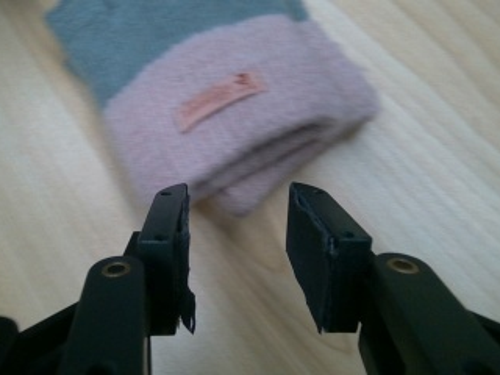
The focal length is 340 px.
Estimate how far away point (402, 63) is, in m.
0.15
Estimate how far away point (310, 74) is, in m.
0.12
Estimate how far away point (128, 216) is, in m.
0.15
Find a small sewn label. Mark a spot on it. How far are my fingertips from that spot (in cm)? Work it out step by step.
Where the fingertips would meet: at (237, 207), depth ≈ 11.2 cm
Small sewn label: at (241, 85), depth ≈ 11.9 cm
Ahead = object depth - fingertip depth = 11.9 - 11.2 = 0.7 cm
Right of the fingertips ≈ 0.2 cm
Down from the fingertips ≈ -4.2 cm
Distance = √(ahead² + right² + down²) = √(0.7² + 0.2² + (-4.2)²) = 4.3 cm
